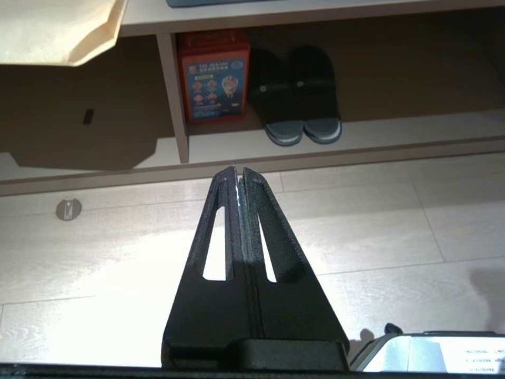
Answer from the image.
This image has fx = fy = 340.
the slipper at pixel (x=271, y=92) real width (cm) = 10.1
Euclidean the red box at pixel (x=213, y=53)–the slipper at pixel (x=271, y=92) (cm) = 20.5
